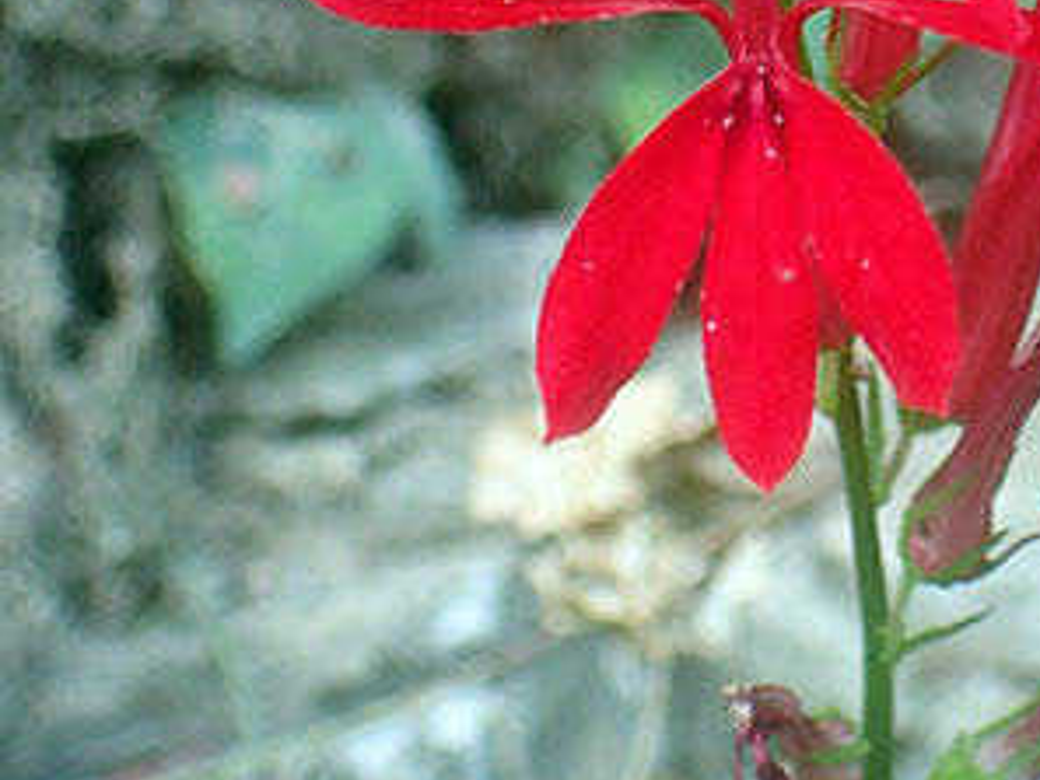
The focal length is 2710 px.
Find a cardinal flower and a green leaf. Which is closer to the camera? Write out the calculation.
Cardinal flower: at (719, 190), depth: about 18.1 cm
Green leaf: at (299, 201), depth: about 38.0 cm
Comparison: 18.1 < 38.0
Answer: cardinal flower
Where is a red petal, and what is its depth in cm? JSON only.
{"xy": [491, 1], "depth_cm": 18.1}
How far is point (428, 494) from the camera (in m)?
0.374
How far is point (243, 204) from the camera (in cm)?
37.5
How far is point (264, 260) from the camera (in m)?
0.373
